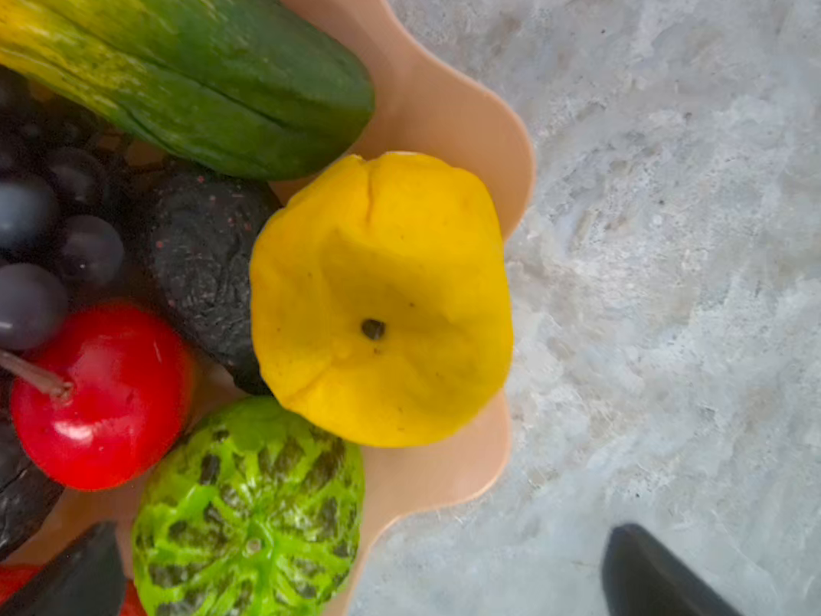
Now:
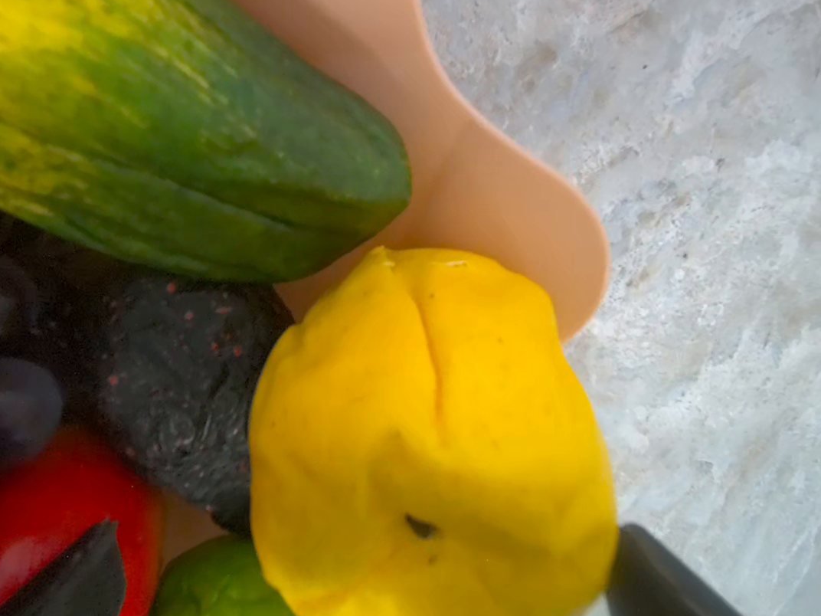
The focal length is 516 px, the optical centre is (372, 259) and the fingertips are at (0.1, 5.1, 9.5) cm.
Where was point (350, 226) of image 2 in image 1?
[324, 127]
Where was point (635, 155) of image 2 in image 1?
[601, 110]
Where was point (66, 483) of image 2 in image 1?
[125, 313]
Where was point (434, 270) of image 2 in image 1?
[384, 156]
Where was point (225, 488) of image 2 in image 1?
[242, 344]
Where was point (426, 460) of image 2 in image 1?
[354, 244]
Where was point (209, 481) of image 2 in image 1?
[229, 335]
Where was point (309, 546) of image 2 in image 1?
[288, 333]
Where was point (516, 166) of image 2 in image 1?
[459, 89]
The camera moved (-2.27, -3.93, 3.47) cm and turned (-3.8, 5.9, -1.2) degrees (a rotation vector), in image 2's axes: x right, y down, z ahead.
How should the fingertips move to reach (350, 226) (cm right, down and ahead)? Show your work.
Match in image 1: (324, 127)
Lens distortion: small
Corrected for the turn = (324, 127) rotated by (3.8, -5.9, 1.2) degrees = (271, 86)
Disparity in y = 86 - 226 = -140 px
Pixels from centre = 86 - 259 = -173 px
Depth = (focal length × move down - pixels from centre × move ahead) / disparity = (516 × (-3.93) - (-173) × 3.47) / (-140) = (-2027.88 - (-600.31)) / (-140) = -1427.57 / (-140) = 10.2 cm
Right of the camera = (x - centre x) × depth / focal length = (350 - 372) × 10.2 / 516 = -0.4 cm
Down from the camera = (y - centre y) × depth / focal length = (226 - 259) × 10.2 / 516 = -0.7 cm
Offset = (right, down, depth) - fingertips = (-0.4, -0.7, 10.2) - (0.1, 5.1, 9.5) = (-0.5, -5.8, 0.7) cm
If I closed now, would that point be between the fingertips? no
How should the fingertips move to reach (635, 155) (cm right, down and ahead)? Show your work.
Match in image 1: (601, 110)
Lens distortion: small
Corrected for the turn = (601, 110) rotated by (3.8, -5.9, 1.2) degrees = (547, 83)
Disparity in x = 547 - 635 = -88 px
Pixels from centre = 547 - 372 = 175 px
Depth = (focal length × move right - pixels from centre × move ahead) / disparity = (516 × (-2.27) - 175 × 3.47) / (-88) = (-1171.32 - 607.25) / (-88) = -1778.57 / (-88) = 20.2 cm
Right of the camera ≈ 10.3 cm
Down from the camera ≈ -3.8 cm
Offset = (right, down, depth) - fingertips = (10.3, -3.8, 20.2) - (0.1, 5.1, 9.5) = (10.2, -8.9, 10.7) cm
If I closed now, would that point be between the fingertips? no
